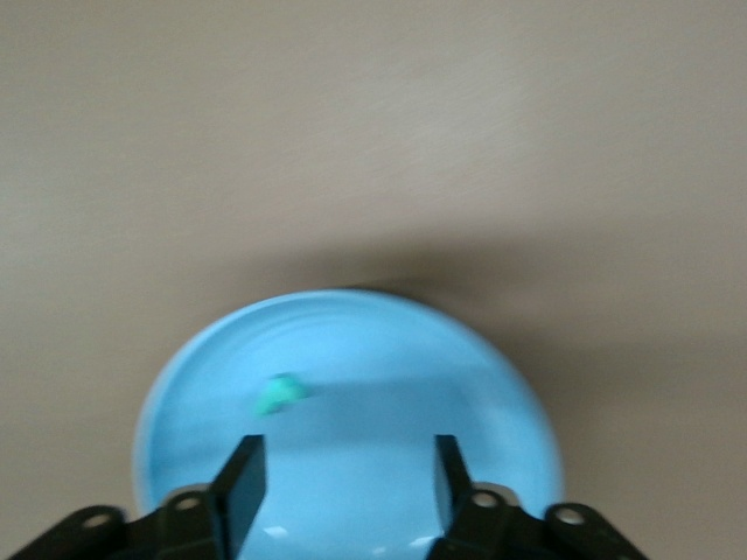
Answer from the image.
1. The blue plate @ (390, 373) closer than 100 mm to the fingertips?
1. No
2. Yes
2
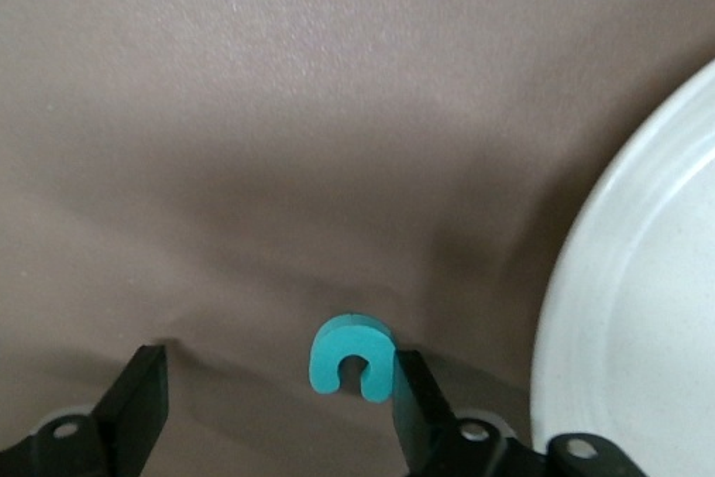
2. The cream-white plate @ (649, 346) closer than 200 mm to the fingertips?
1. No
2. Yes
2
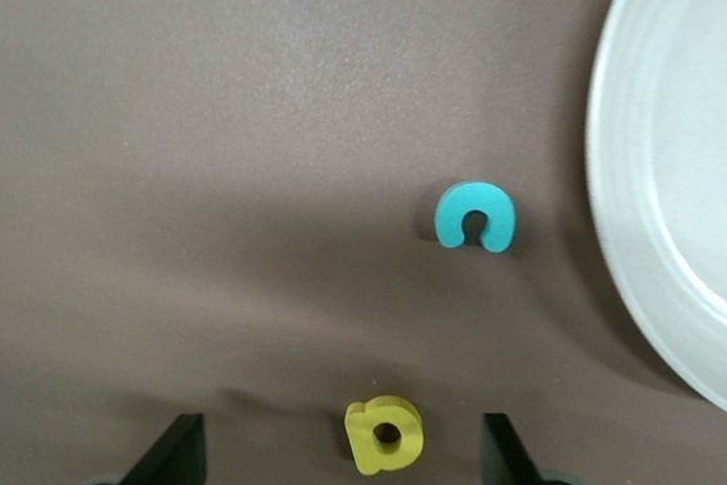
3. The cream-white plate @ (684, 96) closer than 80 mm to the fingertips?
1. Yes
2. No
2
